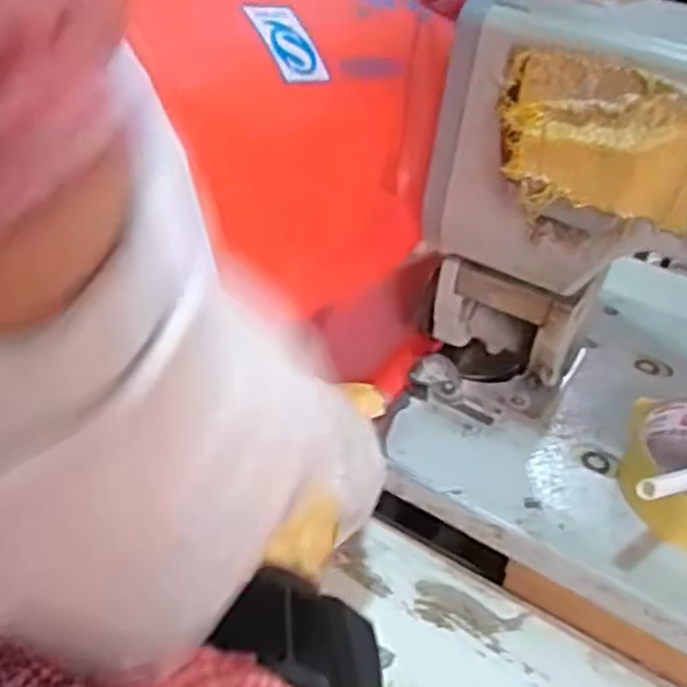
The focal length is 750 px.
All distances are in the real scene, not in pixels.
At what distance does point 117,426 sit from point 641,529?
31.1 cm

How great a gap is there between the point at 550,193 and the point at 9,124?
265 millimetres

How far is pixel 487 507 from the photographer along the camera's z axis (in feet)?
1.175

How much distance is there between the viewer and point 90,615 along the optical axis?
5.34 inches

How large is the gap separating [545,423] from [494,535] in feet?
0.261

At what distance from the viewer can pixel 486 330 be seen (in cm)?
43.7

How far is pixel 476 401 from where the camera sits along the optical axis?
416 millimetres

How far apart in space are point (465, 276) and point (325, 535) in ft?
0.573

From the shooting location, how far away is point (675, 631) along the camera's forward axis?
0.326 meters

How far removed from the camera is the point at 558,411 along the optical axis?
1.368 feet

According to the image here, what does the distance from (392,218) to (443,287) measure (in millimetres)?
53

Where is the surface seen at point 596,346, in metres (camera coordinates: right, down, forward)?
(0.156, 0.002, 0.473)

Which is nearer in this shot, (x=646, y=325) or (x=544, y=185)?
(x=544, y=185)

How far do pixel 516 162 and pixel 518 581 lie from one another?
0.691 ft

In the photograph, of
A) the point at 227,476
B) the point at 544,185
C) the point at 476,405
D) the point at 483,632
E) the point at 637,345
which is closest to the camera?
the point at 227,476

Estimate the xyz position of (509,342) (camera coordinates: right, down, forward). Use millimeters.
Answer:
(94, 0, 432)

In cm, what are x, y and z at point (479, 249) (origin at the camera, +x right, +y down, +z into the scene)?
(6.5, -4.5, 36.8)

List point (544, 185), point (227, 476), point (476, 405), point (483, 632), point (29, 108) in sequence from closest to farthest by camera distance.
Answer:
point (29, 108), point (227, 476), point (544, 185), point (483, 632), point (476, 405)

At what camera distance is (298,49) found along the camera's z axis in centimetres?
30.1

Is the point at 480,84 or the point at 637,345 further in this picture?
the point at 637,345

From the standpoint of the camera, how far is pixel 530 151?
0.312 meters

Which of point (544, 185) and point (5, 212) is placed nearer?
point (5, 212)

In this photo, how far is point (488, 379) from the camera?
43.7 centimetres
